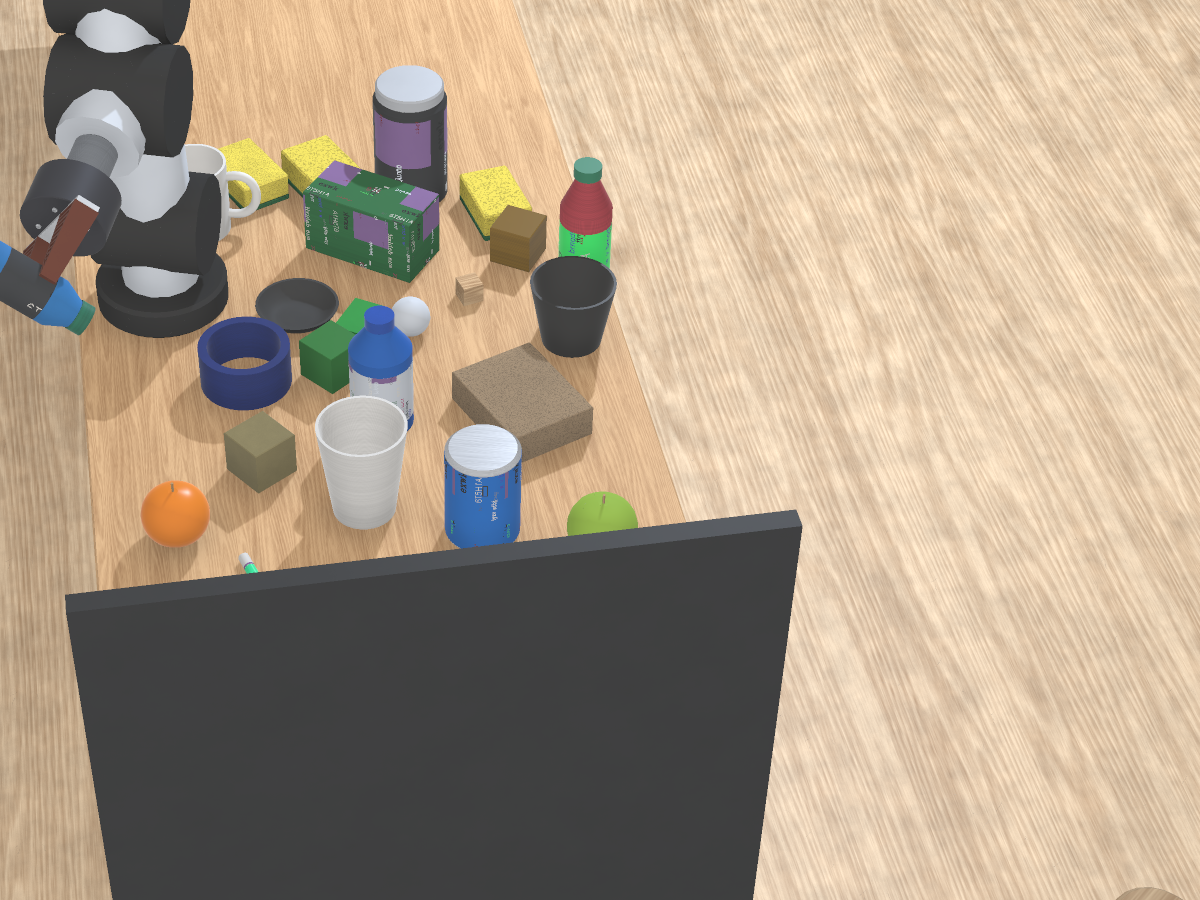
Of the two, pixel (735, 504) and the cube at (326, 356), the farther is pixel (735, 504).
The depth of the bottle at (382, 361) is 2.36 m.
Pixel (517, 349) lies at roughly 2.48 m from the camera.
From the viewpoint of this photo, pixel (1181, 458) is 3.46 m away.
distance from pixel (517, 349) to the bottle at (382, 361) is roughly 0.18 m
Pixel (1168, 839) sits 2.93 m from the camera.
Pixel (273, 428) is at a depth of 2.36 m.
